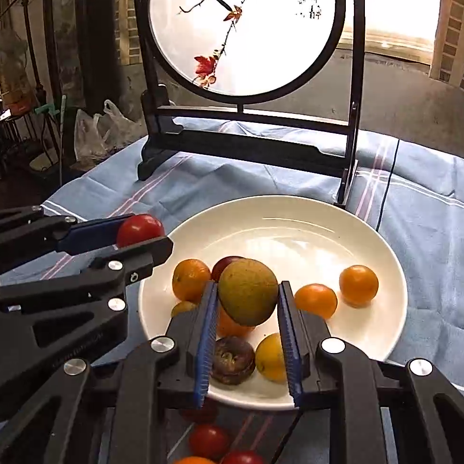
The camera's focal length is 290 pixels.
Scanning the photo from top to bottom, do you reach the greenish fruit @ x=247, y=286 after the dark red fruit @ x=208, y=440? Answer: No
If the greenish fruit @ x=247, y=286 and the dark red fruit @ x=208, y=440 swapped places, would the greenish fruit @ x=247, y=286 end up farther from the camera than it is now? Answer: Yes
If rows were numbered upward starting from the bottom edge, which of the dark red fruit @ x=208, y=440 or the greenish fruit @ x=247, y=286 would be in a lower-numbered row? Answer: The dark red fruit
